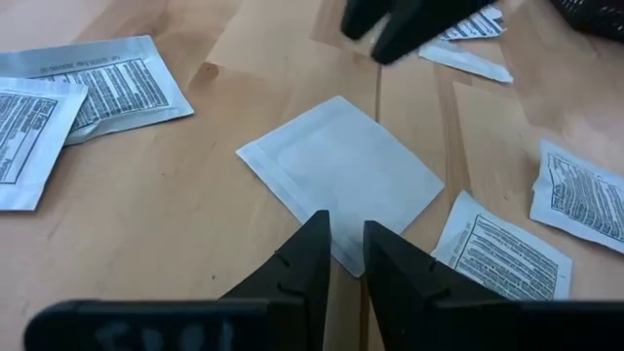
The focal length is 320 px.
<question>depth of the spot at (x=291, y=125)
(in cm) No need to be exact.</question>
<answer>about 13 cm</answer>
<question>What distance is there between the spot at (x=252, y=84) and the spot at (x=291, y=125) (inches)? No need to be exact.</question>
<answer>about 1 in</answer>
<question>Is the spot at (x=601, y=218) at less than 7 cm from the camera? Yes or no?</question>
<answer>no</answer>
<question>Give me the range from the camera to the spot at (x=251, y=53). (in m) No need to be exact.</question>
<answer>about 0.15 m</answer>
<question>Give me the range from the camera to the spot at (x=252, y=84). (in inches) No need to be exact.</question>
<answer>about 6 in</answer>
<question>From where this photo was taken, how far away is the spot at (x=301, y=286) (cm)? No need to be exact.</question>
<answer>about 6 cm</answer>
